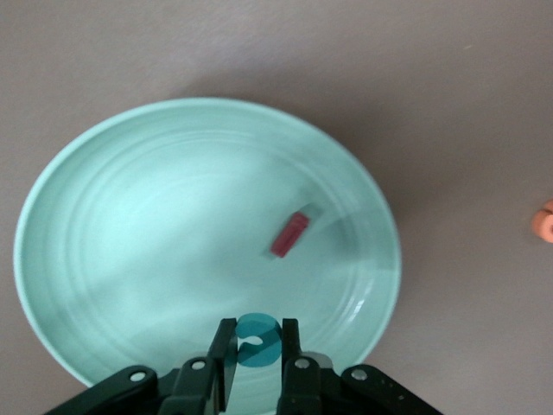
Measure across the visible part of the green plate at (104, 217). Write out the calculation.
Real size ≈ 18.6 cm
Edge pixels: (14, 248), (396, 229)
Size in pixels = √((396 - 14)² + (248 - 229)²) = 382 px
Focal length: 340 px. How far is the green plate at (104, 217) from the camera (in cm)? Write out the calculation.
Depth = focal length · real size / size in pixels = 340 · 18.6 / 382 = 16.6 cm
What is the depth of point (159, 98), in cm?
16.5
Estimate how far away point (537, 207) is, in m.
0.204
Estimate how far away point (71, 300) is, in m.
0.183
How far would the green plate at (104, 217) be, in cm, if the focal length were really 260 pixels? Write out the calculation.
Depth = focal length · real size / size in pixels = 260 · 18.6 / 382 = 12.7 cm
